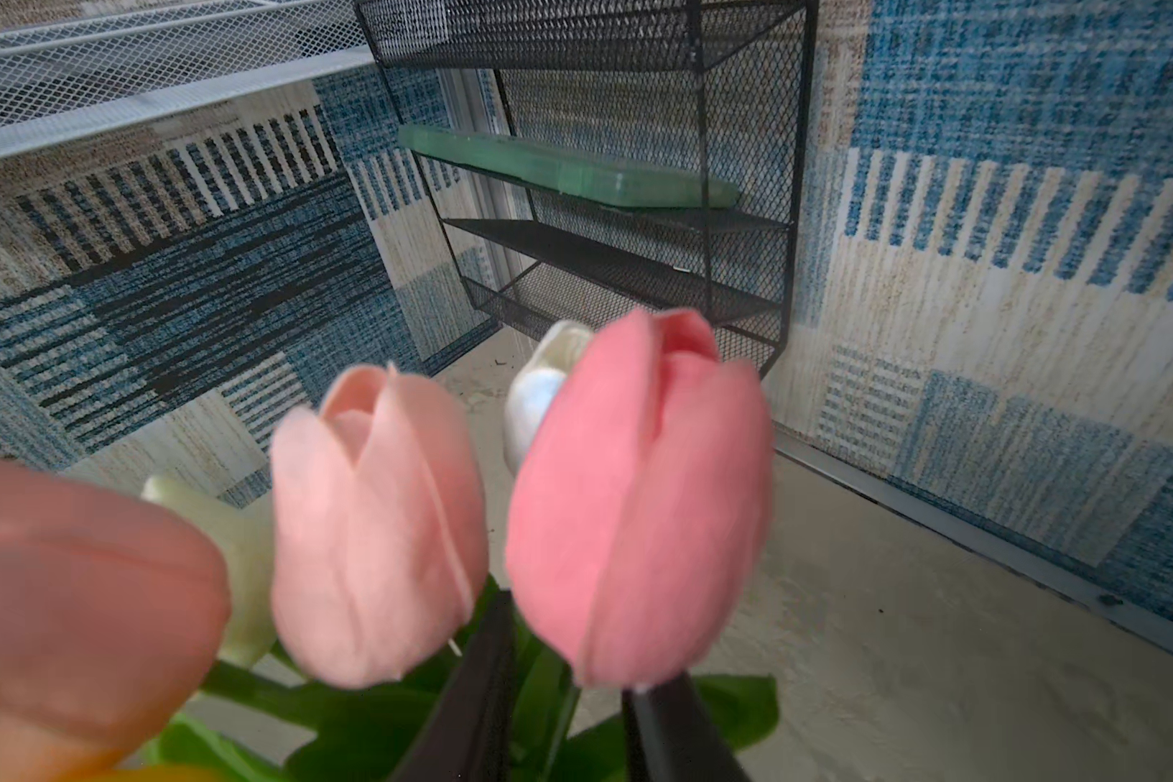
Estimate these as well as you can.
What's the grasp width for the pink tulip at (383, 553)? Roughly is fine. Say it as you would aloud.
=> Thirty-one millimetres
